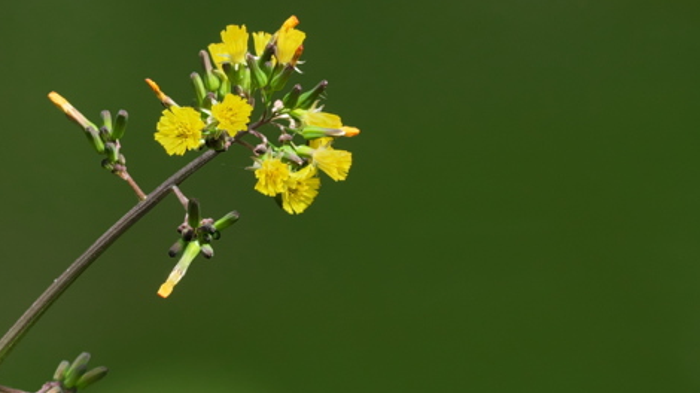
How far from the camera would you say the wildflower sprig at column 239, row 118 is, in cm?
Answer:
27.7 cm
